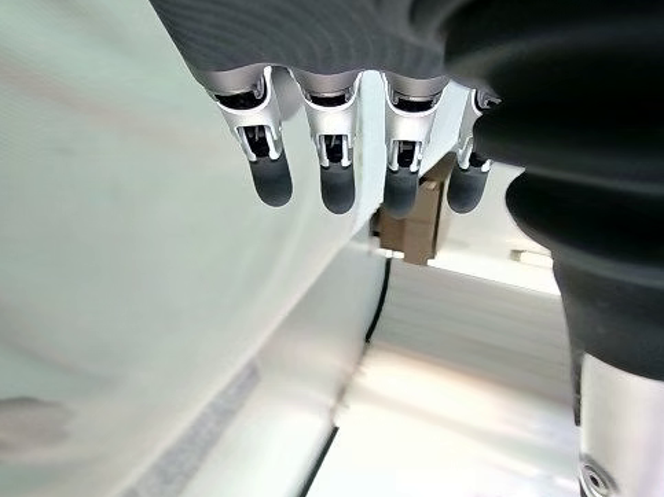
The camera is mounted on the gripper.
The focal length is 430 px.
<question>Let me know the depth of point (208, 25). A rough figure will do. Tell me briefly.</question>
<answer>Roughly 96 mm.</answer>
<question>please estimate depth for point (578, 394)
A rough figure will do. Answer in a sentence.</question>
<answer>It's roughly 105 mm from the lens.</answer>
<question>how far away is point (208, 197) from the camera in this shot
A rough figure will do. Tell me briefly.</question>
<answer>Looks like 373 mm.</answer>
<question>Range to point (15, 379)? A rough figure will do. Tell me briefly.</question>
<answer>About 319 mm.</answer>
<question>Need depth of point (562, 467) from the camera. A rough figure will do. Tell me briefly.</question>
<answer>1821 mm or so.</answer>
